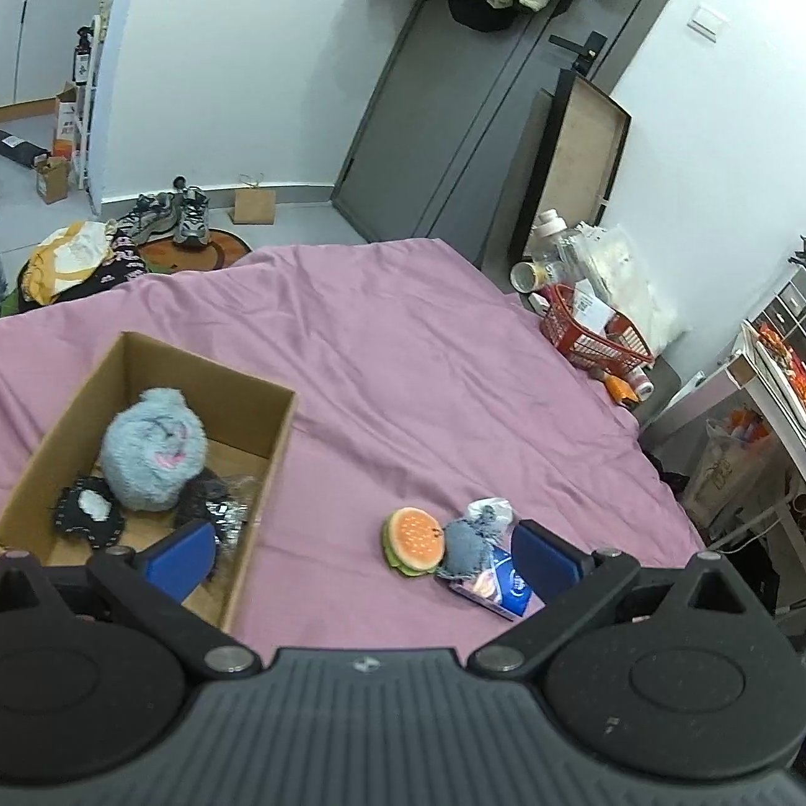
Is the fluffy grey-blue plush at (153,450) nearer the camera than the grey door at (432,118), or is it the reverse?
the fluffy grey-blue plush
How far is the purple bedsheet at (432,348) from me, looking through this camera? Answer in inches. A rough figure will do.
22 in
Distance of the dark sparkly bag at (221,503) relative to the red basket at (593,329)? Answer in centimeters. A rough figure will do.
64 cm
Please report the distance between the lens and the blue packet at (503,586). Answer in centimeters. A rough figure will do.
35 cm
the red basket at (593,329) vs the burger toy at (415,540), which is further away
the red basket
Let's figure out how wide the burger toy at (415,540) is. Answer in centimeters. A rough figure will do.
5 cm
